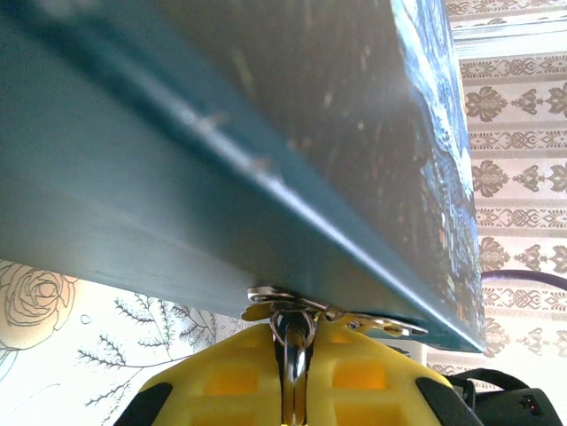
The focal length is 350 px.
[request] How far away from the viewer does the spot at pixel 209,337 sit? Use inches. Roughly is fine. Write numbers in words.
[reply] Eight inches
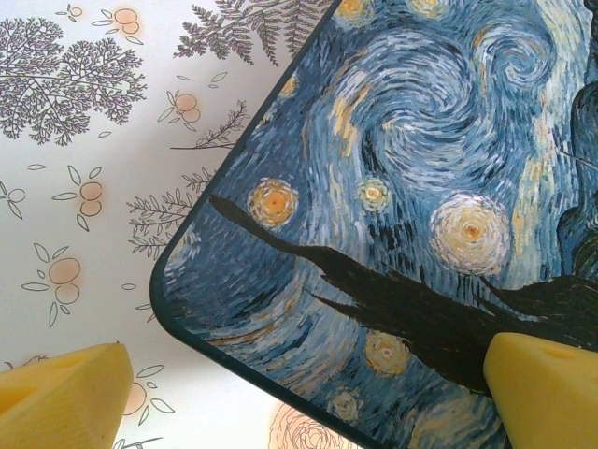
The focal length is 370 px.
[request] How far away from the viewer does the spot at pixel 128,336 sit? Use inches. Roughly is fine. Write numbers in words.
[reply] Six inches
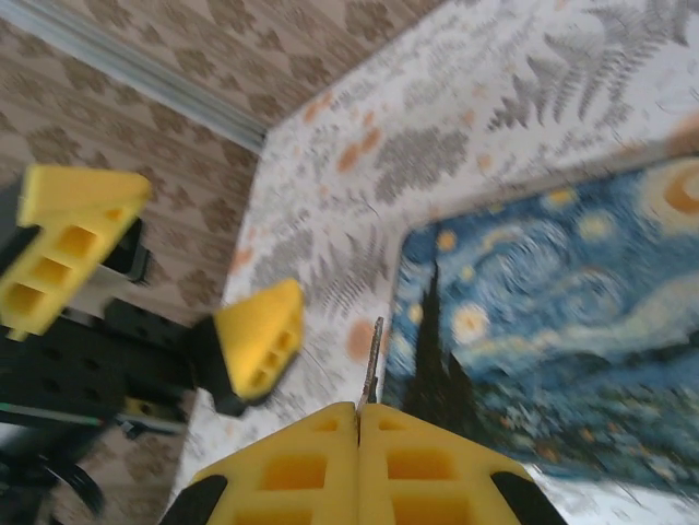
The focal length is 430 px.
[request] How far away from the viewer does the spot at pixel 647,256 sit? Use inches. Roughly is fine. Write numbers in words.
[reply] Seven inches
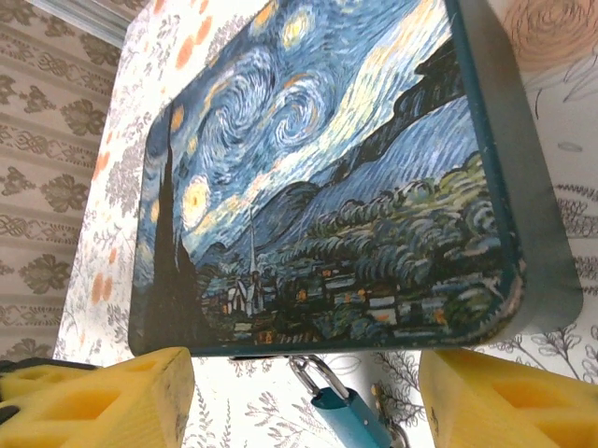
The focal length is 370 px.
[request] How far away from the viewer does the spot at pixel 222,159 sit? Use inches. Roughly is fine. Write numbers in words.
[reply] Six inches
